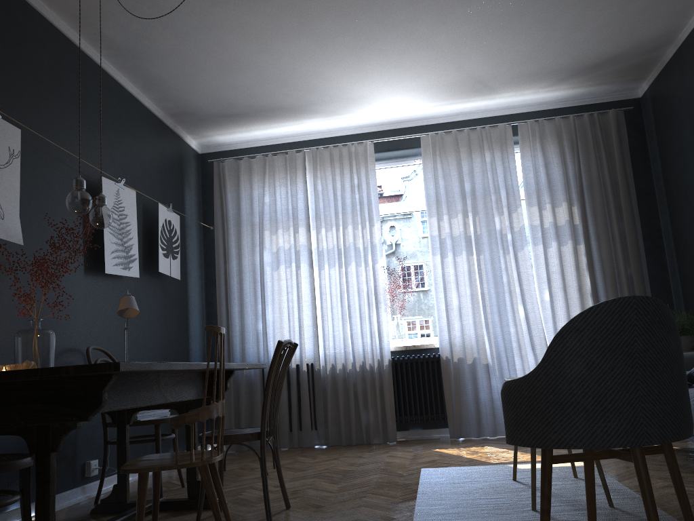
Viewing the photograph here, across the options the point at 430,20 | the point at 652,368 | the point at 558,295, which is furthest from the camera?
the point at 558,295

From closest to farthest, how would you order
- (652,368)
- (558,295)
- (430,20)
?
(652,368) < (430,20) < (558,295)

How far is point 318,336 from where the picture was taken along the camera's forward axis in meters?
5.47

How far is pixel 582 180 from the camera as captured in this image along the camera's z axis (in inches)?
210

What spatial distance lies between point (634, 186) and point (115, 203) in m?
4.32

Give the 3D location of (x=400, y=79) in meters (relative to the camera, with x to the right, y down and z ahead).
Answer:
(0.45, -1.59, 4.99)

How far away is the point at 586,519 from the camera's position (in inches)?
93.1

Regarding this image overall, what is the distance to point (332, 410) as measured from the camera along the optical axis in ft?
17.7

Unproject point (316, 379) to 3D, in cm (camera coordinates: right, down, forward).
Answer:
(-28, 99, 544)

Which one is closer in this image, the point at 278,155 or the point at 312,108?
the point at 312,108

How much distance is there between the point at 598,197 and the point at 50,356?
448 centimetres

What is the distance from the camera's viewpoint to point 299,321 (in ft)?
18.1

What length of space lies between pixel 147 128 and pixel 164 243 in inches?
39.0

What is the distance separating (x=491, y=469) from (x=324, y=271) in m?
2.54

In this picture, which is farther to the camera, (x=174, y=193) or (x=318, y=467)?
(x=174, y=193)

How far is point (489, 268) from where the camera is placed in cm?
537

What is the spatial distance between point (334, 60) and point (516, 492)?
330 centimetres

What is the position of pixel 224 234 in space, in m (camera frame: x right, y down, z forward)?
(-1.18, -0.34, 5.79)

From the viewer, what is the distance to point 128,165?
4.63 metres

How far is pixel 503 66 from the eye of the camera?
4912 mm

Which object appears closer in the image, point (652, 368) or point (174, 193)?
point (652, 368)

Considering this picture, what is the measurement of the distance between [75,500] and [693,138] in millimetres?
4971

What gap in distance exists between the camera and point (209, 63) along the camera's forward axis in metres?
4.52
